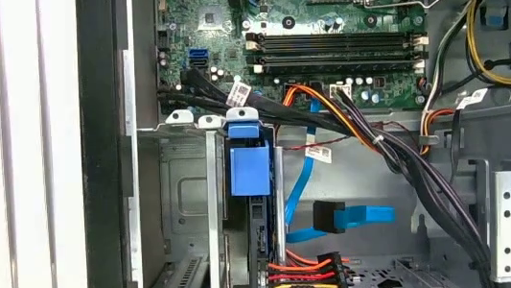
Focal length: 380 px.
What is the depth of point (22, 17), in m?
0.368
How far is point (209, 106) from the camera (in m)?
0.295
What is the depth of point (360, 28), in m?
0.348
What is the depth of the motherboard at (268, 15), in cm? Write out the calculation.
True size ≈ 24.5 cm
Endpoints: (157, 15), (424, 15)
Size in the image = 424 − 157 = 267 px
Depth = focal length × true size ÷ size in the image = 380 × 24.5 ÷ 267 = 34.9 cm
